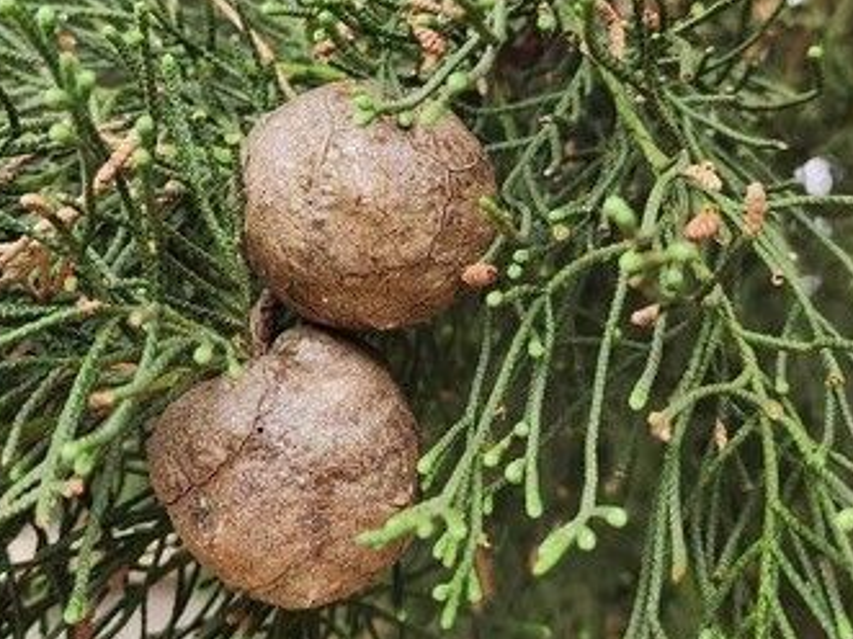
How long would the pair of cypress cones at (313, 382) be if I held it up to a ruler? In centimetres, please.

~5.7 cm

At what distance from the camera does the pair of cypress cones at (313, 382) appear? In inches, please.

~11.1 in

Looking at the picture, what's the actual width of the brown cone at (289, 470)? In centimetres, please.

~3.1 cm

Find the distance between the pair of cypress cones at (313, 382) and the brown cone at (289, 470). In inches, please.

~0.4 in

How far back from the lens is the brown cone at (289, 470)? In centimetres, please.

~27.8 cm

